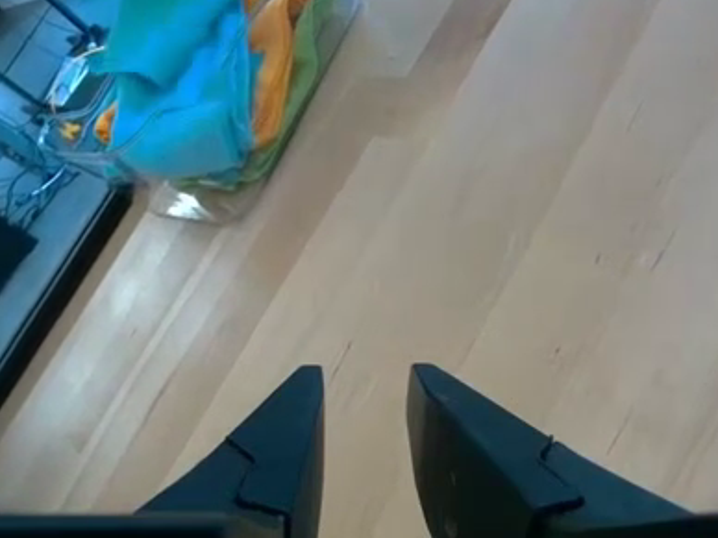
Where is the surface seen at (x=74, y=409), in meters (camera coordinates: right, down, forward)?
(-0.222, 0.110, 0.443)

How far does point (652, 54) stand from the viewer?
324mm

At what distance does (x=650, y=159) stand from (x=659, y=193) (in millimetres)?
20

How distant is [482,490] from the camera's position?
6.9 centimetres

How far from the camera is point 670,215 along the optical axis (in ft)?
0.905

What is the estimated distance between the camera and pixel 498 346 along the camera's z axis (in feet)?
0.945

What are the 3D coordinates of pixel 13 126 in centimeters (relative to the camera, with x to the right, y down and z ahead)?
(-186.2, -77.2, 308.4)

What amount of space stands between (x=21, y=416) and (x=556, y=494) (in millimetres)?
529

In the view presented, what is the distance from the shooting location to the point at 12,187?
9.723 ft

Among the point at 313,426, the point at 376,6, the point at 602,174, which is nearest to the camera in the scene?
the point at 313,426

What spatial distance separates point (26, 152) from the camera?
9.727ft

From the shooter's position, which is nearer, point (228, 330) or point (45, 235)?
point (228, 330)

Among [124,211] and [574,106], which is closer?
[574,106]

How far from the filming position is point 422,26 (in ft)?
1.442

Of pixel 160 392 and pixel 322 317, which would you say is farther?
pixel 160 392

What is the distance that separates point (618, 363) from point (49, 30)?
4113 millimetres

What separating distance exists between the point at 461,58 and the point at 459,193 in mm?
109

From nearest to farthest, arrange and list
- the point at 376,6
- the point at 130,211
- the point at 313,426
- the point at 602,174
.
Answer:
the point at 313,426 → the point at 602,174 → the point at 376,6 → the point at 130,211

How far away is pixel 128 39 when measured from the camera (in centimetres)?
41.7

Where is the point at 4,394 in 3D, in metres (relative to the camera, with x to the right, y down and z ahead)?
(-0.321, 0.114, 0.508)

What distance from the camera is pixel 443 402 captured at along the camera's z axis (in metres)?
0.087

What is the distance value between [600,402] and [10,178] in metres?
3.396

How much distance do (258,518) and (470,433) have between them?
0.104 feet
